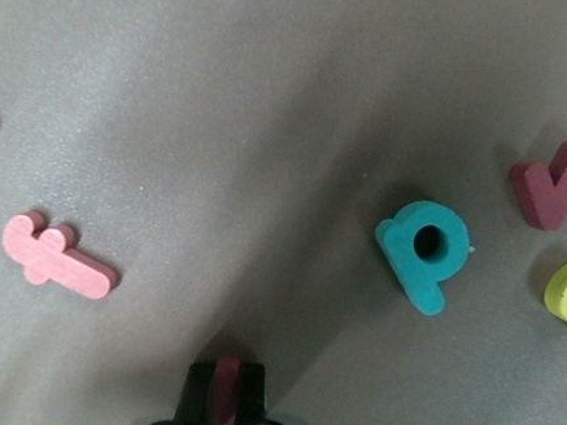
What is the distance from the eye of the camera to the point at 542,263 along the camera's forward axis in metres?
0.165

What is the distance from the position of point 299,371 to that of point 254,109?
8.2cm

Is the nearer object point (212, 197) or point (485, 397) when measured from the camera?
point (212, 197)

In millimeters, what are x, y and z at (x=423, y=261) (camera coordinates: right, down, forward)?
(41, 14, 151)

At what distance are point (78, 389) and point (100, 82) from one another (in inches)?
3.61

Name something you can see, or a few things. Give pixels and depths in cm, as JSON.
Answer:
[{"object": "dark red bar-like letter", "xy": [225, 395], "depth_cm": 15.0}]

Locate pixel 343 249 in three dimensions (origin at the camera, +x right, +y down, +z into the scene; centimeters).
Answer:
(1.8, 1.1, 15.5)

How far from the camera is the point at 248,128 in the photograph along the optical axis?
146 millimetres

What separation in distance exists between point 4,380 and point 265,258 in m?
0.086

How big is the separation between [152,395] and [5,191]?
2.95 inches

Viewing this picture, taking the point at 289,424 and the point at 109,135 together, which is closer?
the point at 109,135

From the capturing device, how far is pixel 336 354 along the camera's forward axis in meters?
0.159

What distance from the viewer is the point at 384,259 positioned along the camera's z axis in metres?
0.157

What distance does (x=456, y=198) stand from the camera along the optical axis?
6.21 inches

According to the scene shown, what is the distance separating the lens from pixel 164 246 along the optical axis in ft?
0.483

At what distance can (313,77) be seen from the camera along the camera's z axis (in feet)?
0.480

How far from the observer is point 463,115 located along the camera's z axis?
15.4 cm
